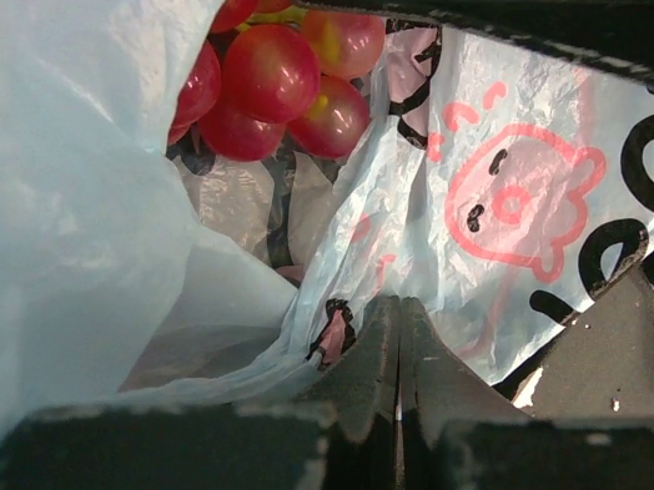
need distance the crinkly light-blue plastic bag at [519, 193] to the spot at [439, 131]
0.026m

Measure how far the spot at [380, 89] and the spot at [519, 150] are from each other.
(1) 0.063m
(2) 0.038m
(2) 0.038m

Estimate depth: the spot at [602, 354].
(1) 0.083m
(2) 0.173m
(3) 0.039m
(2) 0.173m

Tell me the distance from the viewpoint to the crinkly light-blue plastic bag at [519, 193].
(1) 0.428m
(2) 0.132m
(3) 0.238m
(2) 0.132m

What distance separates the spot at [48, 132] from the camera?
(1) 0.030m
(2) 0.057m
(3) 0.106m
(3) 0.106m

